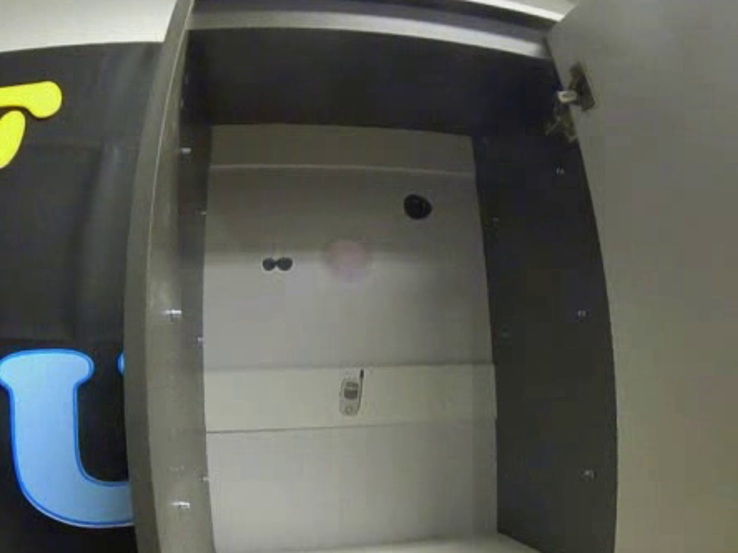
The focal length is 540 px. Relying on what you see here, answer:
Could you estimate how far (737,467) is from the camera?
246 millimetres

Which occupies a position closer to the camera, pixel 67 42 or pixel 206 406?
pixel 206 406

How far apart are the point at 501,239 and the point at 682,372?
356 mm

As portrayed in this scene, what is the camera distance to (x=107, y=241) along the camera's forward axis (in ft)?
2.563

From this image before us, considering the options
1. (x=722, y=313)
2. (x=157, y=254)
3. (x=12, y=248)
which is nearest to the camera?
(x=722, y=313)

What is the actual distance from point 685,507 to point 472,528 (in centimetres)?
37.1

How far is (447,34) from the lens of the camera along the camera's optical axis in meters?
0.466

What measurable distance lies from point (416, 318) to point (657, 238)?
1.179 feet

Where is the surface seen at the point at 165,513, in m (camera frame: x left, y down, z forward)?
(0.138, 0.173, 0.301)

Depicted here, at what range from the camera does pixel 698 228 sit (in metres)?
0.302

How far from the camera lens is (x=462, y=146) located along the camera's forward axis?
74.8 cm

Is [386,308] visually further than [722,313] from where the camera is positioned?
Yes

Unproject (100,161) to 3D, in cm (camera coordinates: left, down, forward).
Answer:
(45.1, -24.8, 82.2)

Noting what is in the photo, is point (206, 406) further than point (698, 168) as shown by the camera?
Yes

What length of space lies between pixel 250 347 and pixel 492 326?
0.302 metres

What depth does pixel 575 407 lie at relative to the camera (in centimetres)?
45.8

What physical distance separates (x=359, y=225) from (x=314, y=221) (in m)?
0.057

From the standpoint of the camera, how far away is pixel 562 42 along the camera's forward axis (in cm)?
45.5

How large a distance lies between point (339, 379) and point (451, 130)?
1.386 ft

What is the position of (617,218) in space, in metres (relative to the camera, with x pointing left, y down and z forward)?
(-0.196, -0.062, 0.393)

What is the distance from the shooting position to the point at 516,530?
1.791 feet

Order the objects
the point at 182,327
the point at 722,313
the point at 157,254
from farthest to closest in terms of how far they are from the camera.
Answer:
the point at 182,327, the point at 157,254, the point at 722,313

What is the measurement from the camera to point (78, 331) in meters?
0.720
